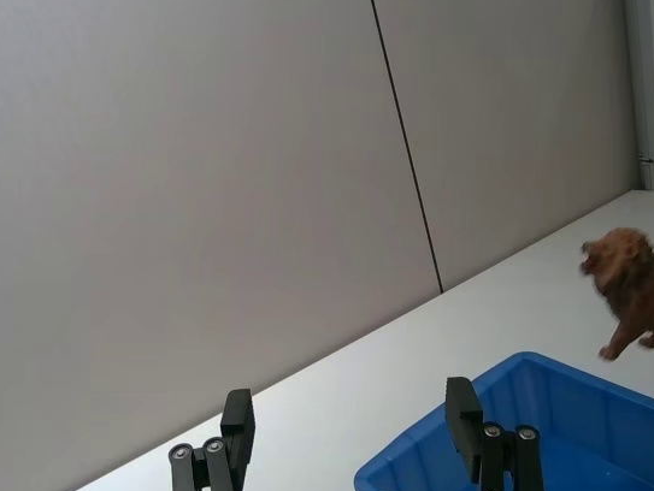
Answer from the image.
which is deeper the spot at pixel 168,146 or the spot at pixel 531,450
spot at pixel 168,146
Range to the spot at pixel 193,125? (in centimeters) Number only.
47.7
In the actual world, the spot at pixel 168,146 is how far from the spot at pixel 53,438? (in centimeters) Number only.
30.7
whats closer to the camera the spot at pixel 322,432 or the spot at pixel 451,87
spot at pixel 322,432
